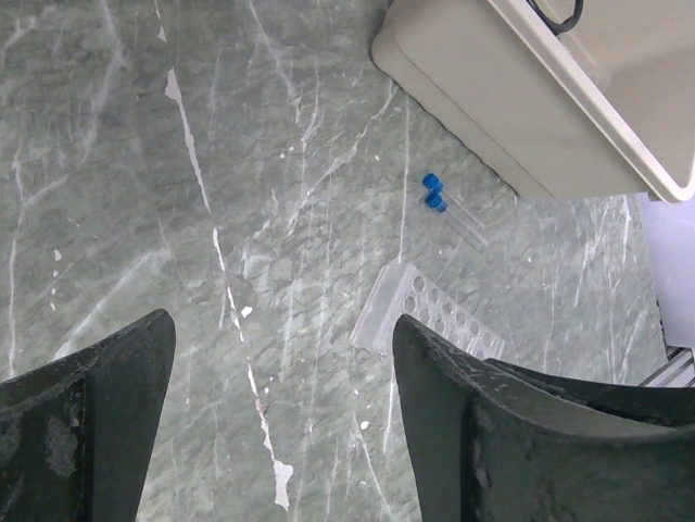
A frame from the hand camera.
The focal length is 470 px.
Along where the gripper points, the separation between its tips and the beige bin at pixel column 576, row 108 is 22.1 cm.
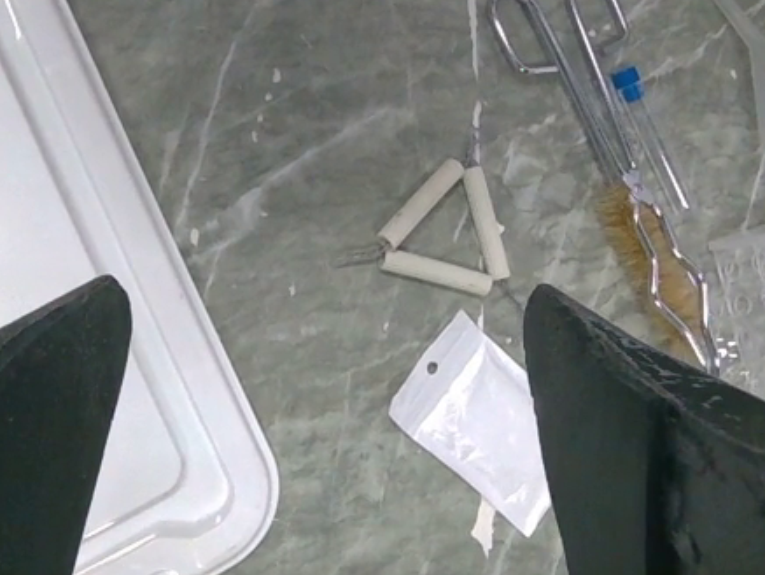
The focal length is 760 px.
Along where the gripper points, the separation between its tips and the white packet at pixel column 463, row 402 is 7.2 cm.
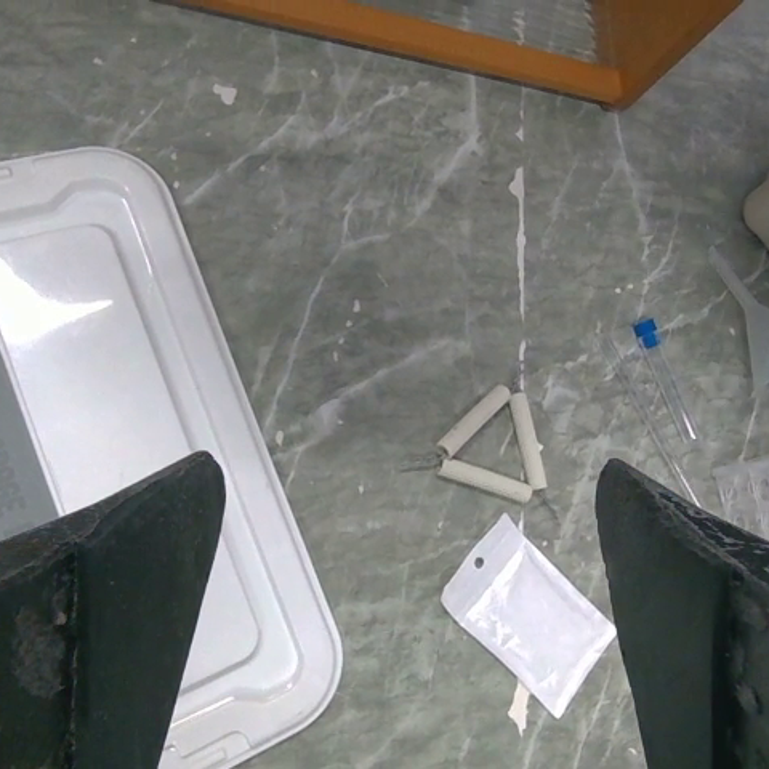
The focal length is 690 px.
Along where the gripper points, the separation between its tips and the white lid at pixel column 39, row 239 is 16.9 cm.
